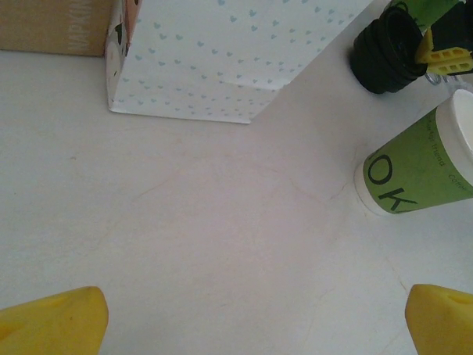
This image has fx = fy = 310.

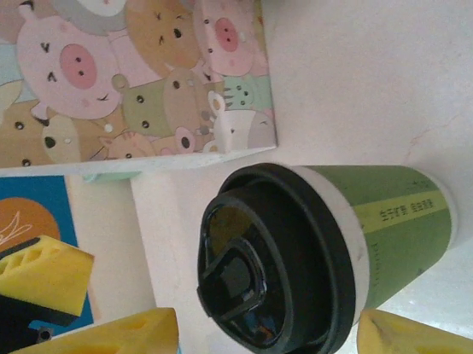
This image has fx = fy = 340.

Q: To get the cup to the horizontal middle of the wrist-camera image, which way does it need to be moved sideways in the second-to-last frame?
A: Left
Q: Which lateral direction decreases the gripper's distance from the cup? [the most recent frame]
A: Right
